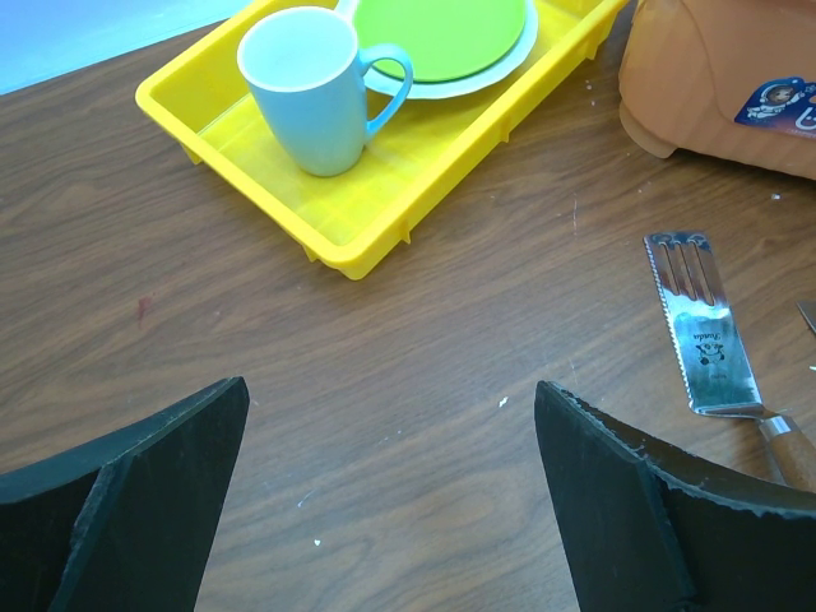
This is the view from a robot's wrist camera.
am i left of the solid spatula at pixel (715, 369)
yes
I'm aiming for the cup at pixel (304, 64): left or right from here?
left
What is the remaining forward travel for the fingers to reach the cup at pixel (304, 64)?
28.9 centimetres
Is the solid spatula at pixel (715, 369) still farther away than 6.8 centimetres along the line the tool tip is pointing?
yes
